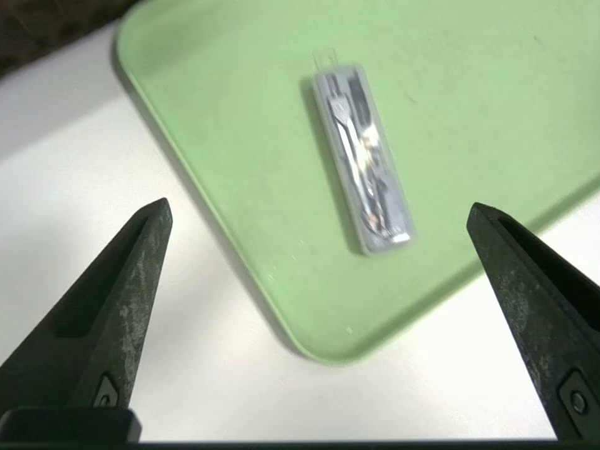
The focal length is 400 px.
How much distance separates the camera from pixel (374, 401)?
around 25.2 cm
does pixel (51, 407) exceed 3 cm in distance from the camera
yes
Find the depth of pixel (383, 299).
around 26.0 cm
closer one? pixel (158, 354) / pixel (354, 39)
pixel (158, 354)
